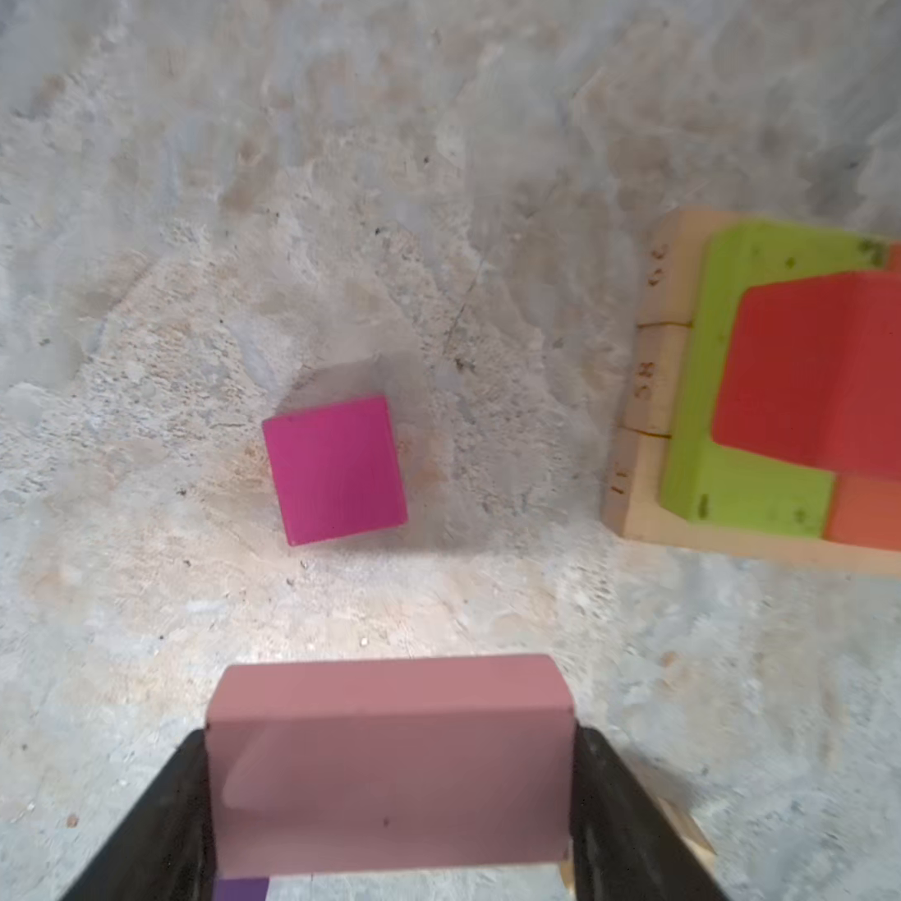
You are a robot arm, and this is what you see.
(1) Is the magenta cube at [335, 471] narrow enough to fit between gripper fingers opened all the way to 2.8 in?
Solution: Yep
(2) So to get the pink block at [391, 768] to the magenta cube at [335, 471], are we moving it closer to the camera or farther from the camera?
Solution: farther
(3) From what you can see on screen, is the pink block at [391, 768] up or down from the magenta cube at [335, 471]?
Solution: down
